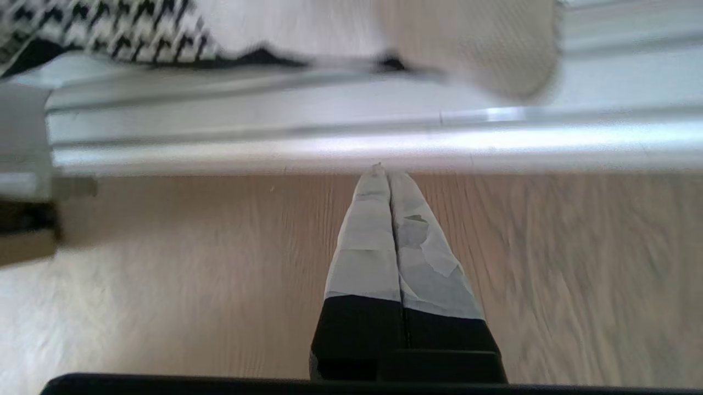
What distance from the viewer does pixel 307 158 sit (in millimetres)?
301

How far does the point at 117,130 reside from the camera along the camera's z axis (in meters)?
0.37

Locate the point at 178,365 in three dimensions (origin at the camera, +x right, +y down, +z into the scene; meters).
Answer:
(-0.231, 0.219, 0.466)

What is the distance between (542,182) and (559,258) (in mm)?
63

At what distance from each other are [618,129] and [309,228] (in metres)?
0.27

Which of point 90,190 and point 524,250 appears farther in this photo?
point 90,190

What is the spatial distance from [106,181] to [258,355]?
31.6cm

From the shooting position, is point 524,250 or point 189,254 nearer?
point 524,250

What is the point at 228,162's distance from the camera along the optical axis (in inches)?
12.96

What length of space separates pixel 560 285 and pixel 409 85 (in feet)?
0.67

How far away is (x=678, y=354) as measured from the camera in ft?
0.88

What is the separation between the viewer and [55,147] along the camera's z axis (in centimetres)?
40.7

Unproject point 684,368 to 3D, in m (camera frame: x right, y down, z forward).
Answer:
(0.247, 0.127, 0.266)

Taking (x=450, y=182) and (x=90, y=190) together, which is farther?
(x=90, y=190)

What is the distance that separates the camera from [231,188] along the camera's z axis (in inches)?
16.02

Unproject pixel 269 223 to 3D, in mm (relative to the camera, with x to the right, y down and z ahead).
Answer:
(-93, 27, 392)

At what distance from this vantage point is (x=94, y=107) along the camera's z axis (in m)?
0.38

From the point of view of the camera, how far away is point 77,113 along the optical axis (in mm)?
387

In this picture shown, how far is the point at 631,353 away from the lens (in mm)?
277

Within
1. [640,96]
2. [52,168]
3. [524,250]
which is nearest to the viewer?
[640,96]

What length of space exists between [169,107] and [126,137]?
6.8 cm

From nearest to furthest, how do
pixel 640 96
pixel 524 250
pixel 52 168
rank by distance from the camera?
pixel 640 96 < pixel 524 250 < pixel 52 168

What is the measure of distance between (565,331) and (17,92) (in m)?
0.59
